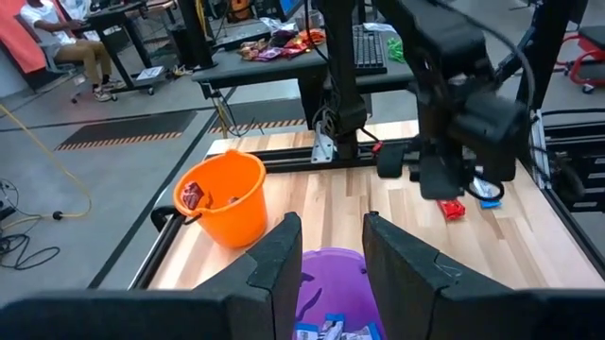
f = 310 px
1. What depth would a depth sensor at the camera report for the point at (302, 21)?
1.08 m
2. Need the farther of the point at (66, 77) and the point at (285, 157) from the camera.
the point at (66, 77)
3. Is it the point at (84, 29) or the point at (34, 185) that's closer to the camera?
the point at (34, 185)
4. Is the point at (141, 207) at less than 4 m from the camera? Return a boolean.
true
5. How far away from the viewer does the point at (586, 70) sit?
2.35 m
